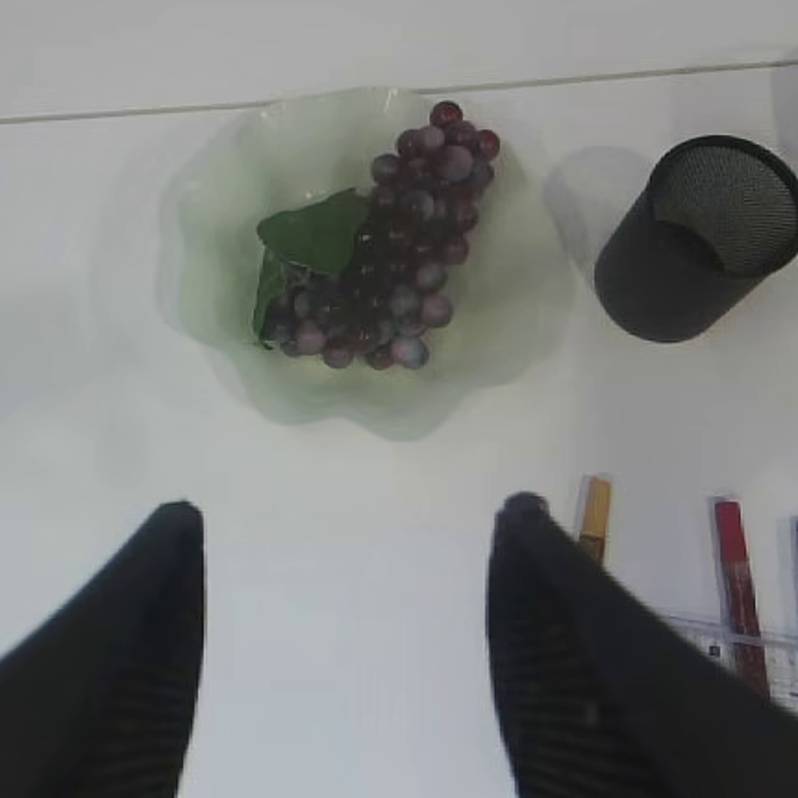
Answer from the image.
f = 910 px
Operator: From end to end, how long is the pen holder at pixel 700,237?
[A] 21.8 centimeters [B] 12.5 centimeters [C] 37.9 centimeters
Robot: [B] 12.5 centimeters
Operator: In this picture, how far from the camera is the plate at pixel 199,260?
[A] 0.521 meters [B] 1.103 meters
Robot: [A] 0.521 meters
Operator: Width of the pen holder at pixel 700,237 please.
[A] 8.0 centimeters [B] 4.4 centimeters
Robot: [A] 8.0 centimeters
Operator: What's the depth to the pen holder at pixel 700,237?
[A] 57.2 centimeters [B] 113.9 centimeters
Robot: [A] 57.2 centimeters
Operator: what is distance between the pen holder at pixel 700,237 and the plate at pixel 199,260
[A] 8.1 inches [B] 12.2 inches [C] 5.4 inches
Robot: [B] 12.2 inches
